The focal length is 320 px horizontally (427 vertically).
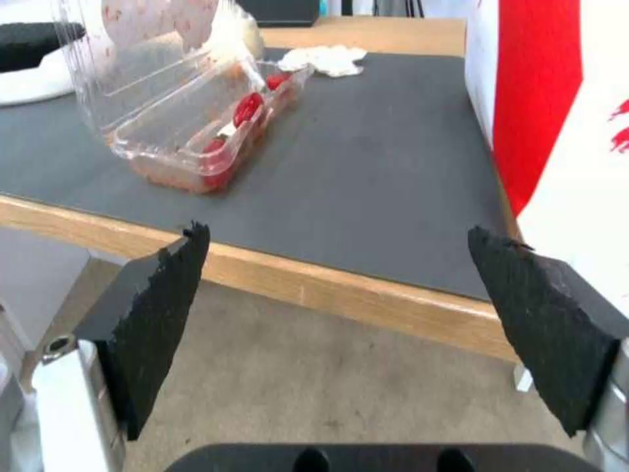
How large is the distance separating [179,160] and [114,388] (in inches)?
7.28

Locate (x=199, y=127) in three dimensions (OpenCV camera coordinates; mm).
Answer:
(-120, -83, 325)

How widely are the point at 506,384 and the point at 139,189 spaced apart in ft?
3.652

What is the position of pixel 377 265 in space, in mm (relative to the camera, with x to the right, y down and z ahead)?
(39, 14, 205)

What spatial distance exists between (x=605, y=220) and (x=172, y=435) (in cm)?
104.5

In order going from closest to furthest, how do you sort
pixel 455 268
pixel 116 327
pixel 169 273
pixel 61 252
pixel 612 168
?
pixel 116 327, pixel 169 273, pixel 612 168, pixel 455 268, pixel 61 252

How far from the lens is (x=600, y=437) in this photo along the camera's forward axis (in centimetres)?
7.4

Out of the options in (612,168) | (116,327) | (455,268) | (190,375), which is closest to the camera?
(116,327)

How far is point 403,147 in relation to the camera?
1.005 ft

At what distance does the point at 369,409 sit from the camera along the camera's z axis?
0.956 metres

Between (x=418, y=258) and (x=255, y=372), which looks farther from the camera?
(x=255, y=372)

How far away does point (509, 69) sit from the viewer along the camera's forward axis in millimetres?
176

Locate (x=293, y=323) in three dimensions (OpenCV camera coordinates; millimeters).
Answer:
(-87, 241, 1172)

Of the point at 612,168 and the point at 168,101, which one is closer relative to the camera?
the point at 612,168

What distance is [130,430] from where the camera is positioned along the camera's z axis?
75mm

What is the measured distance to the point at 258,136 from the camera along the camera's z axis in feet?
0.971

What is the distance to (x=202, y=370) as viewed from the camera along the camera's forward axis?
1.050 meters

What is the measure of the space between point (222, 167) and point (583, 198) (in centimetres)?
21.3

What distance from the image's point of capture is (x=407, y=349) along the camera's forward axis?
3.592 ft

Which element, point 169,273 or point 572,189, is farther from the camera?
point 572,189

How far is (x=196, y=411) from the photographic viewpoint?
3.160 feet

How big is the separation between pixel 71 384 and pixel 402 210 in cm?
21.7

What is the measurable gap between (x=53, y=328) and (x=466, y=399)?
4.782 ft
